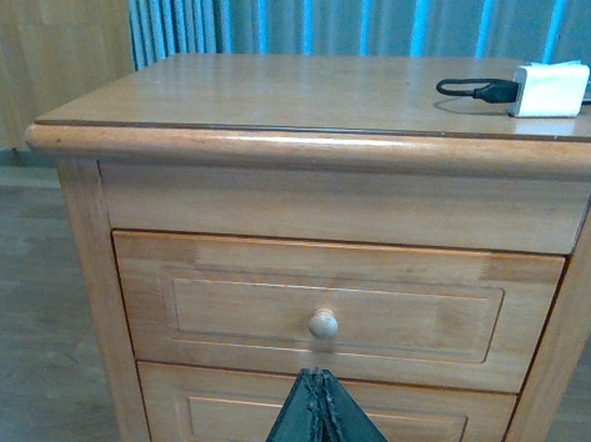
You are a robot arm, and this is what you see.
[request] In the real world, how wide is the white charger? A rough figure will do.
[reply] About 5 cm.
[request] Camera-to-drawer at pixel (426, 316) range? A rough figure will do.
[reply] 42 cm from the camera.
